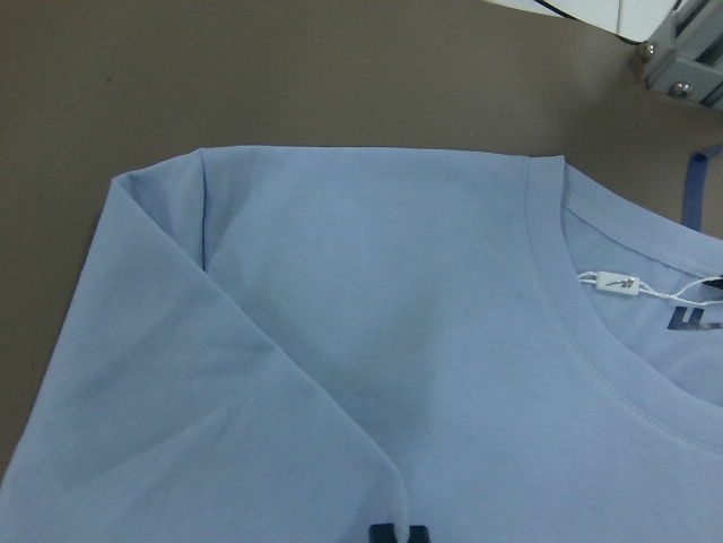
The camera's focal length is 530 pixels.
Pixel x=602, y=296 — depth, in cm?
Its depth is about 22.9 cm.
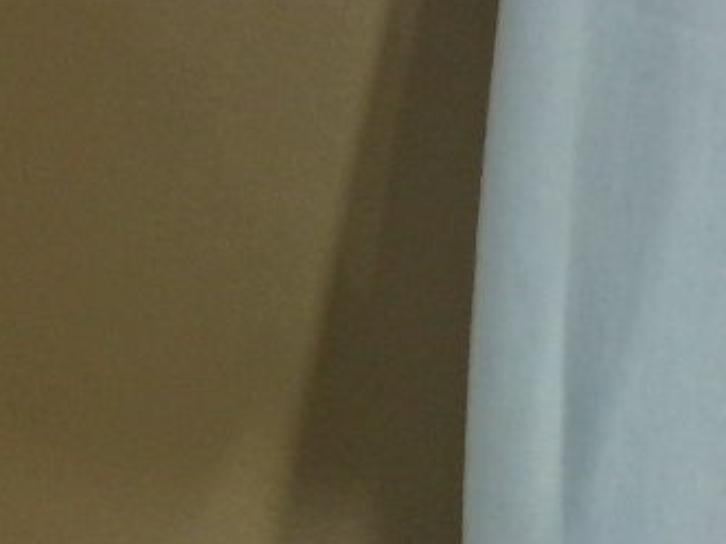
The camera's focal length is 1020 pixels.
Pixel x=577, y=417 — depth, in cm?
Its depth is about 16.9 cm.
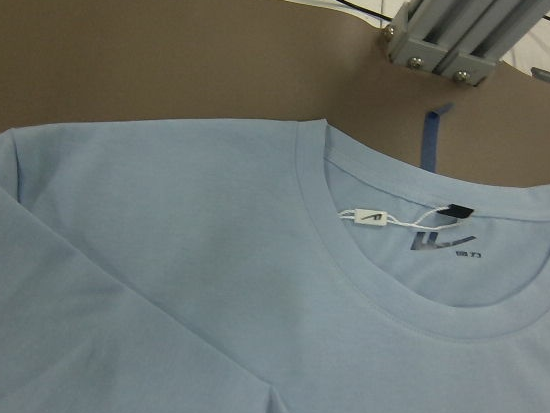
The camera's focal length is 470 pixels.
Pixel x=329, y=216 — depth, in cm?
Its depth is about 25.5 cm.
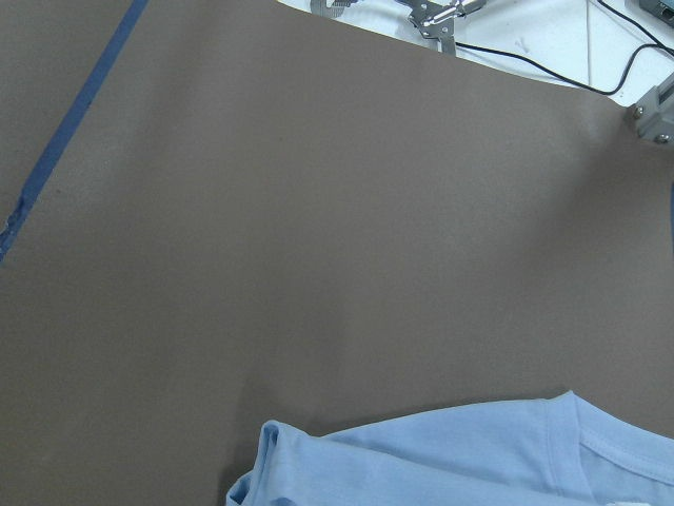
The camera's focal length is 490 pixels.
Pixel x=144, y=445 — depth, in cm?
Its depth is about 22.9 cm.
